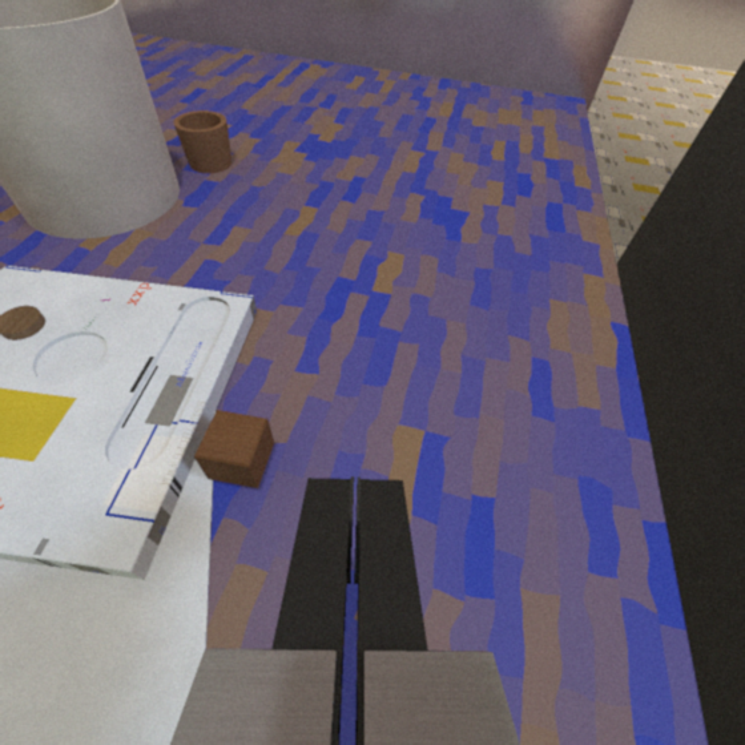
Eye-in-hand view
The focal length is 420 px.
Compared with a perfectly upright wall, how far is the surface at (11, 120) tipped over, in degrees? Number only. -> 0
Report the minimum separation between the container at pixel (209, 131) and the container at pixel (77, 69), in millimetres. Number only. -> 17
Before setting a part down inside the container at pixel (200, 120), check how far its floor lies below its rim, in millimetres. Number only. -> 37
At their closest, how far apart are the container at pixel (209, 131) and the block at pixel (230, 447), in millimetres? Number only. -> 297
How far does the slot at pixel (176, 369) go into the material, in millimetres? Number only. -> 3
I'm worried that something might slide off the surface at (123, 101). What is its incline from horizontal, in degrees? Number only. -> 90
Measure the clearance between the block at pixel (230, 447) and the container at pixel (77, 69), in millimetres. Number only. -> 224
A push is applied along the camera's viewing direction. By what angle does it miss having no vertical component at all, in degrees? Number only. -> 52
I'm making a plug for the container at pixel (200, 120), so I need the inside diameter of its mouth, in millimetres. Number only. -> 38
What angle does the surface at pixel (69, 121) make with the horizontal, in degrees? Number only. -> 90
